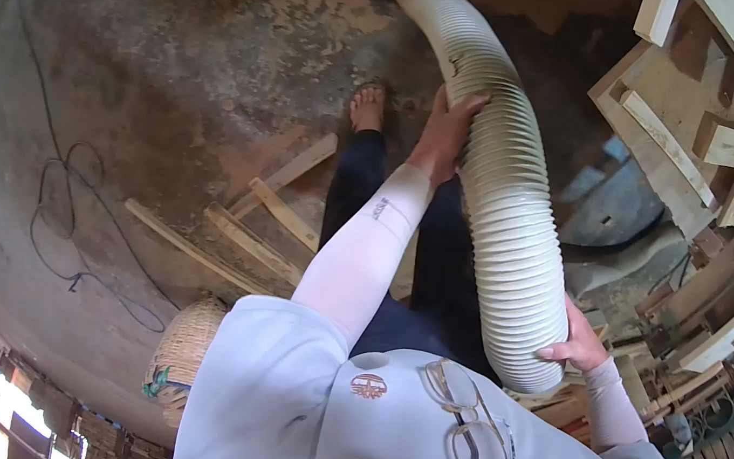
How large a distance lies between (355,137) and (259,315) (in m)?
0.852

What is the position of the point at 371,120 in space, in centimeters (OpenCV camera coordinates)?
(0.8, -35.0, 103.4)

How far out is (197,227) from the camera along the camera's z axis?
1438 millimetres

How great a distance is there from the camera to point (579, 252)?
1597 millimetres

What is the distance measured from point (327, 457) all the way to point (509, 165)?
1.248 feet

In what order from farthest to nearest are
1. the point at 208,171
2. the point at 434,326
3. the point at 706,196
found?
the point at 208,171 > the point at 434,326 > the point at 706,196

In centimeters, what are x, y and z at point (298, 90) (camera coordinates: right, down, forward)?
(-24.5, -46.0, 103.8)

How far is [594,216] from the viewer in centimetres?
133.2

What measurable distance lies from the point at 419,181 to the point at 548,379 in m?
0.381

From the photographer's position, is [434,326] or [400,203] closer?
[400,203]

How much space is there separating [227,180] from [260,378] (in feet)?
3.883

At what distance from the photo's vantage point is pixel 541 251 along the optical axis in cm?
38.8

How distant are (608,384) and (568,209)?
1142 millimetres

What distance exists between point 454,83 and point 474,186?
0.181m

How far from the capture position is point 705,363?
0.514 metres

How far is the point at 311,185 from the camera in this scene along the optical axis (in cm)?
135.5

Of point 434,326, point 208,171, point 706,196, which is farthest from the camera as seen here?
point 208,171

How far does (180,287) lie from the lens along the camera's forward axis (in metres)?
1.733

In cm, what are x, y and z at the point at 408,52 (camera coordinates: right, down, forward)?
(11.4, -55.9, 94.1)

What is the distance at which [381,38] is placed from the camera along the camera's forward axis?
92.2 cm

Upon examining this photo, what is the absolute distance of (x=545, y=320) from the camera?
38.8 cm
